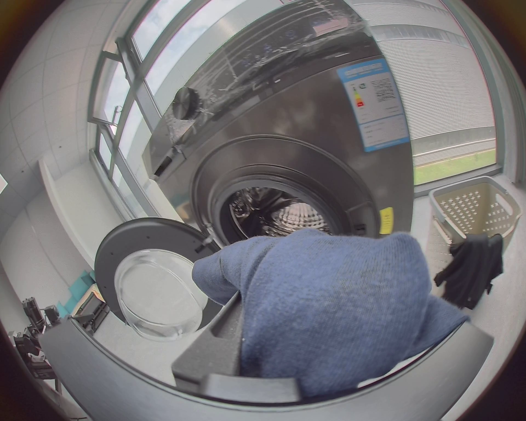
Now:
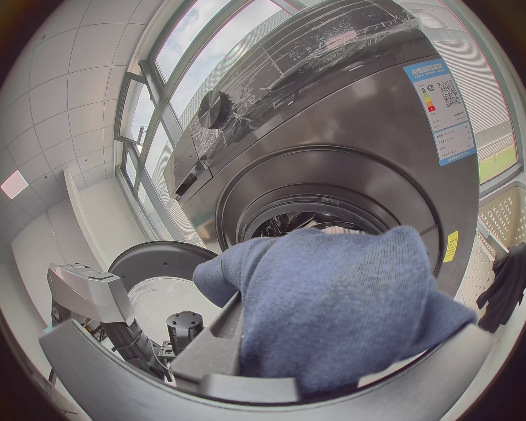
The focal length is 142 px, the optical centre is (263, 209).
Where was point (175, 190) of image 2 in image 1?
[154, 171]
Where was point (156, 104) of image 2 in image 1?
[132, 83]
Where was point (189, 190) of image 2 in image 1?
[166, 171]
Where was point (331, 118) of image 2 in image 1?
[275, 114]
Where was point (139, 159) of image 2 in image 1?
[113, 141]
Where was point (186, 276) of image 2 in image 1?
[168, 247]
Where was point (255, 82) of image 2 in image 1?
[216, 83]
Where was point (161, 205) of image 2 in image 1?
[137, 186]
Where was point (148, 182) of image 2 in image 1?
[122, 163]
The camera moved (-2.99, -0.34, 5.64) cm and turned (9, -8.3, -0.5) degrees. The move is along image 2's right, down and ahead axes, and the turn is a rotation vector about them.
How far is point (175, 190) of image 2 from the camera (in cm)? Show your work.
In image 1: (154, 171)
Lens distortion: too large to triangulate
Estimated depth ≈ 32.7 cm
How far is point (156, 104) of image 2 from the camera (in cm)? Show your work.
In image 1: (132, 83)
Lens distortion: too large to triangulate
Estimated depth ≈ 110.5 cm
